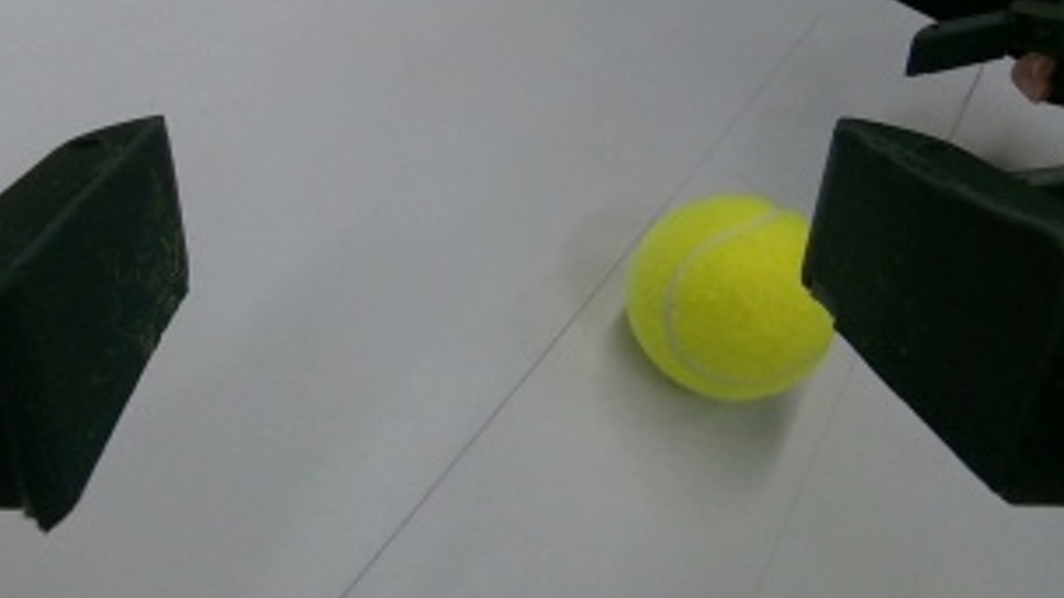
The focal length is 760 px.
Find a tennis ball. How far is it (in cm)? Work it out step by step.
Position in the image: (733, 330)
Edges: (700, 204), (750, 397)
Apparent size = sqrt((750 - 700)^2 + (397 - 204)^2) = 199 px
Real size ≈ 6.1 cm
Distance from the camera = focal length * real size / apparent size = 760 * 6.1 / 199 = 23.3 cm
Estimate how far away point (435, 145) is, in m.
0.31
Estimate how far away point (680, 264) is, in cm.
23.1
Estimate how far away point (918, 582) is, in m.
0.23
